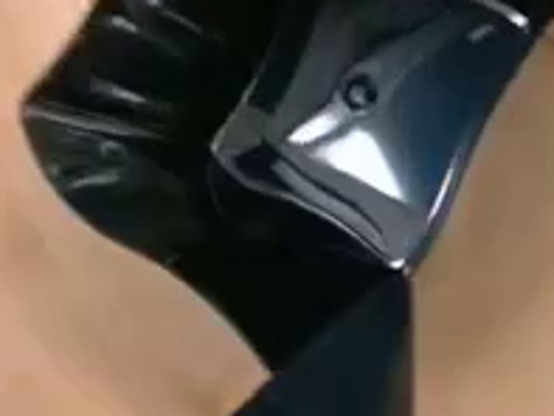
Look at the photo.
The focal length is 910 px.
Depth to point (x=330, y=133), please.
About 17.5 centimeters
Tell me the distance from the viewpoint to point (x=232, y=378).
About 18.3 centimeters
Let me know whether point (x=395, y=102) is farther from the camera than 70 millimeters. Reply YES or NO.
YES
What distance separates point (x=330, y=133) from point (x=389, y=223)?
About 2.2 centimeters
